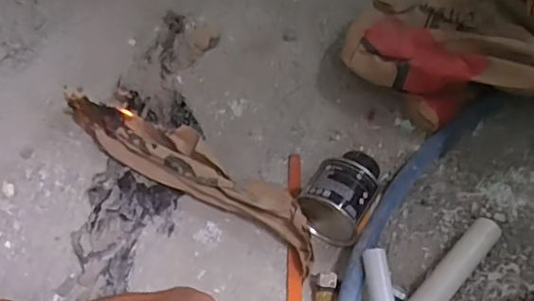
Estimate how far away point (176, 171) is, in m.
0.506
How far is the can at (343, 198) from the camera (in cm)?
50.9
